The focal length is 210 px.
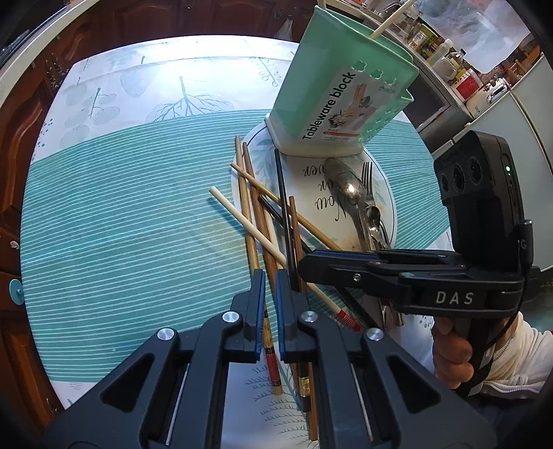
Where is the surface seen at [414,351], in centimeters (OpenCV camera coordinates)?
(18.2, 16.8, 18.9)

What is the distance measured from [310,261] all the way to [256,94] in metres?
0.228

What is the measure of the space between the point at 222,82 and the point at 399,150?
29.2cm

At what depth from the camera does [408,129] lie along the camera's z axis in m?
0.344

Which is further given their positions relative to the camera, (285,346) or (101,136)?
(101,136)

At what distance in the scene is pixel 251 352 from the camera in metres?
0.071

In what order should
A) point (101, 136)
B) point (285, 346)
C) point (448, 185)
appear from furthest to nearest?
point (101, 136) → point (448, 185) → point (285, 346)

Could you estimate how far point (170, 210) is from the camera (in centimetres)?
16.8

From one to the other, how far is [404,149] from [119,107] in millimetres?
428

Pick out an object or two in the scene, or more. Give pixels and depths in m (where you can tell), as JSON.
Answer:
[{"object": "round placemat", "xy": [387, 200], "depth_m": 0.241}, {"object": "mint green tableware holder", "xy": [342, 100]}]

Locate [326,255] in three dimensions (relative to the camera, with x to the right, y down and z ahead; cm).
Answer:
(3.8, 2.5, 14.4)

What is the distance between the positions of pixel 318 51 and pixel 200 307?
0.215 m

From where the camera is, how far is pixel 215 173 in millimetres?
193

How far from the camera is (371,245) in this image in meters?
0.205

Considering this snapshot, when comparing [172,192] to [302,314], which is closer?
[302,314]

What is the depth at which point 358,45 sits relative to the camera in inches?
3.87

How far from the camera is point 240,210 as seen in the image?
190mm

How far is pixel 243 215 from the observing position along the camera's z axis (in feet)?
0.610
